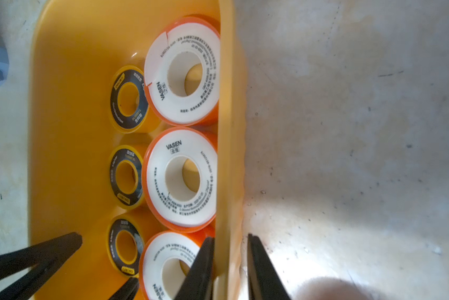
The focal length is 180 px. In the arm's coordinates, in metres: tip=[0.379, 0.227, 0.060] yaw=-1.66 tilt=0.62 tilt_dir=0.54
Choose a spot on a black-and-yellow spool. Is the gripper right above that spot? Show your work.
Black-and-yellow spool: at (131, 114)
Where the gripper would land: (249, 216)
Error right in the image ≈ -0.106 m
Error up in the image ≈ 0.078 m
Image right, in the arm's axes = (cos(yaw), sin(yaw)) = (cos(-1.66), sin(-1.66)) = (-0.089, -0.996)
Image up, in the arm's axes = (-sin(yaw), cos(yaw)) = (0.996, -0.089)
Move = error right · image right + error up · image up = -0.106 · (-0.089, -0.996) + 0.078 · (0.996, -0.089) = (0.087, 0.099) m
Goal = tip + move = (0.379, 0.227) + (0.087, 0.099) = (0.466, 0.326) m
Distance to move = √(0.087² + 0.099²) = 0.132 m
Lined up (within 0.02 m)? 0.132 ≥ 0.02, so no
